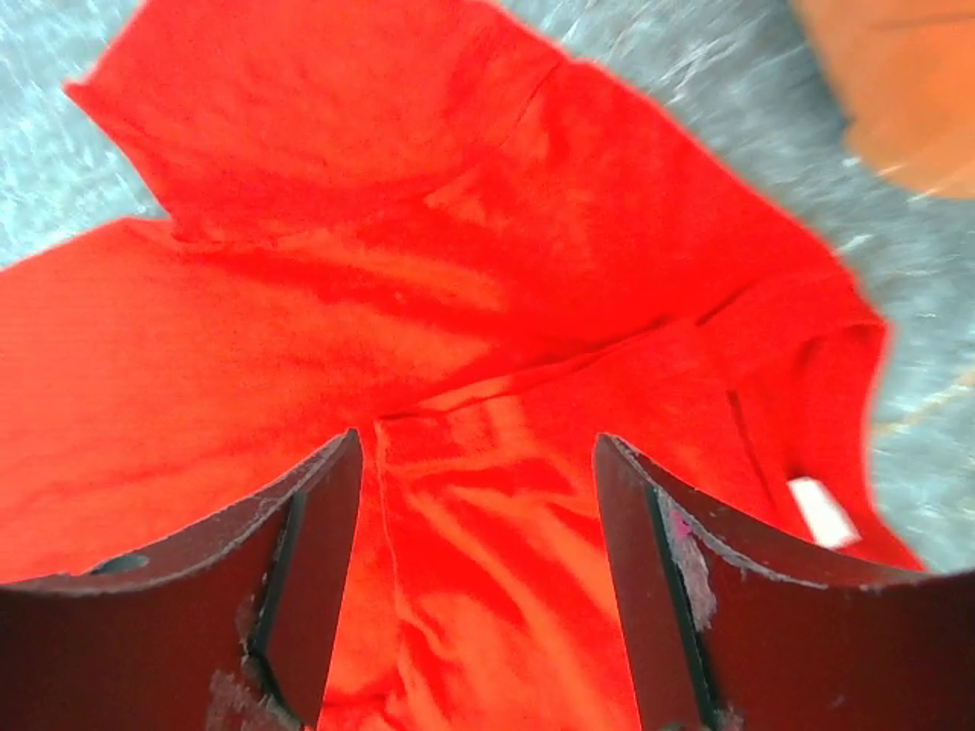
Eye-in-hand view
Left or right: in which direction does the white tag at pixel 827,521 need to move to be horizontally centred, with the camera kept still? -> left
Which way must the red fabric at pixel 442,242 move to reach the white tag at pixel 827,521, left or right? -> right
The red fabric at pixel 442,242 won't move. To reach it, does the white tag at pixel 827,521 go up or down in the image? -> up
